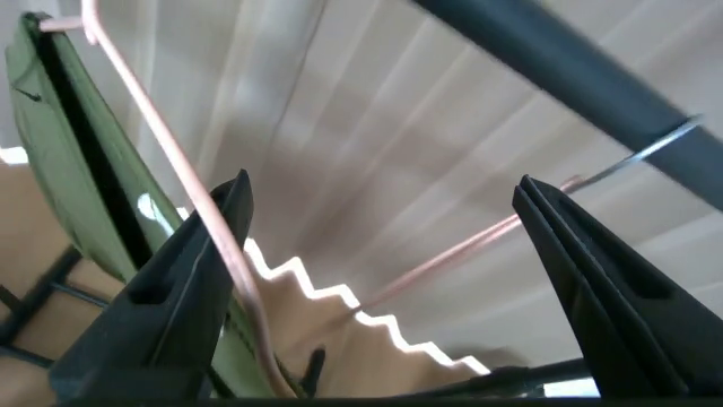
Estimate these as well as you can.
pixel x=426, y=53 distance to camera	523 mm
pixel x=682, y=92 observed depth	488 mm
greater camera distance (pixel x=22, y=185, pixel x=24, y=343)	pixel x=22, y=185
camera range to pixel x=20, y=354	736 mm
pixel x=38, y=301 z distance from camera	780 mm
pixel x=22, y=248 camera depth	811 mm
